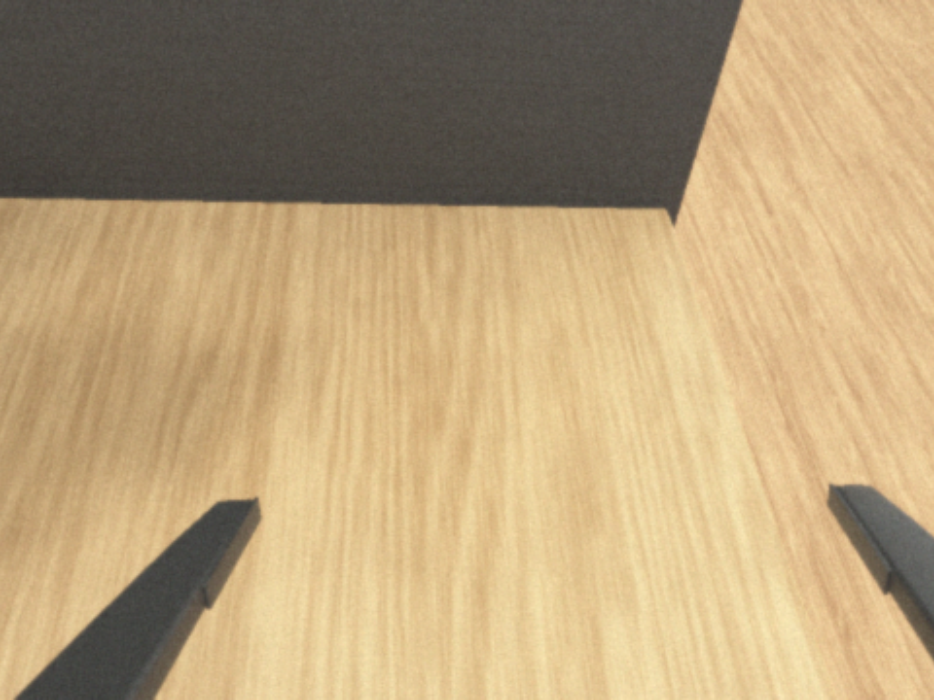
I can touch the surface at [635, 574] with my fingertips by moving 5.6 centimetres to the right, 20.0 centimetres down and 27.0 centimetres forward.
The approach-axis offset between the TCP and the surface at [487, 380] is 38.2 centimetres.
Distance from the fingertips to the surface at [312, 380]: 41.2 centimetres.
